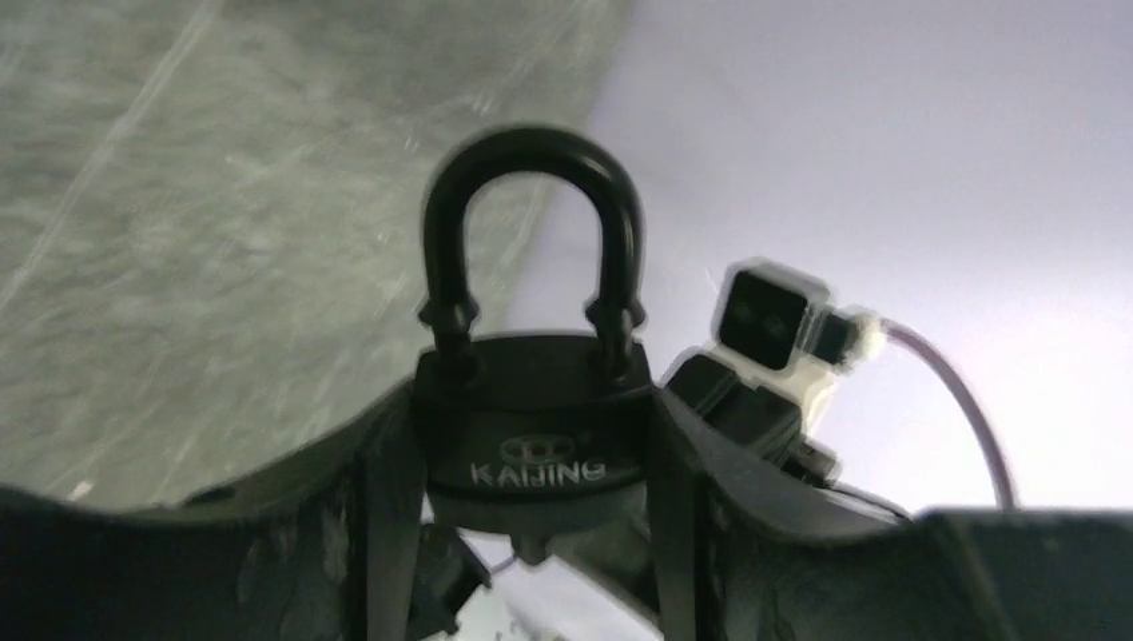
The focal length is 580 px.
### Need depth of the shackle from the camera. Report lengths in millimetres. Tell me briefly.
Depth: 96 millimetres.

### Could you tell me the width of the black padlock? Report lengths in millimetres. Tell me briefly.
42 millimetres

### Give the 3D distance separating the shackle near (540, 150) and the black padlock near (532, 401). Report lengths in millimetres. Tell me briefly.
~50 millimetres

